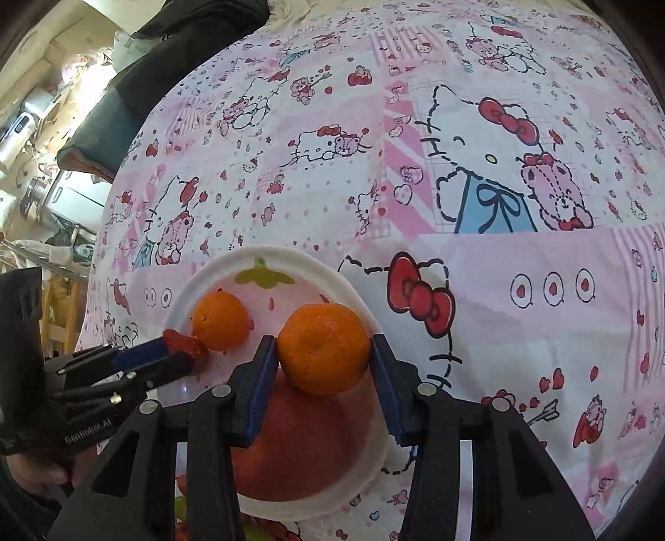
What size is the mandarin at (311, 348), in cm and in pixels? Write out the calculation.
True size ≈ 4.0 cm
Edge pixels: (277, 348), (369, 348)
Apparent size = 369 - 277 = 92 px
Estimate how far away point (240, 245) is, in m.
0.199
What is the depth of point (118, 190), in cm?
30.3
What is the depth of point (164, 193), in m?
0.282
